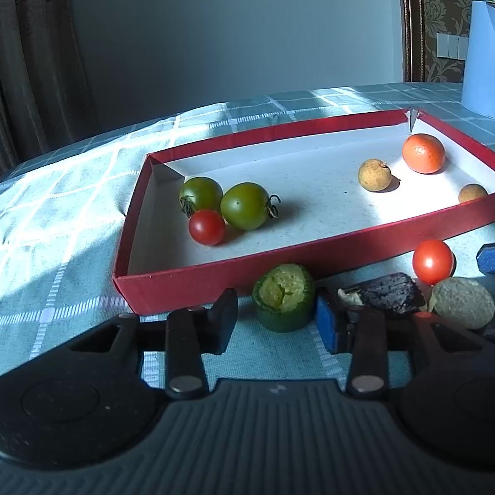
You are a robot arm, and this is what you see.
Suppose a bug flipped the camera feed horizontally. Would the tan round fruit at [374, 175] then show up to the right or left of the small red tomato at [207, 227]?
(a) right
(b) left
b
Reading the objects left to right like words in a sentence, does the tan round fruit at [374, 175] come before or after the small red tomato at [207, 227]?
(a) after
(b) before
a
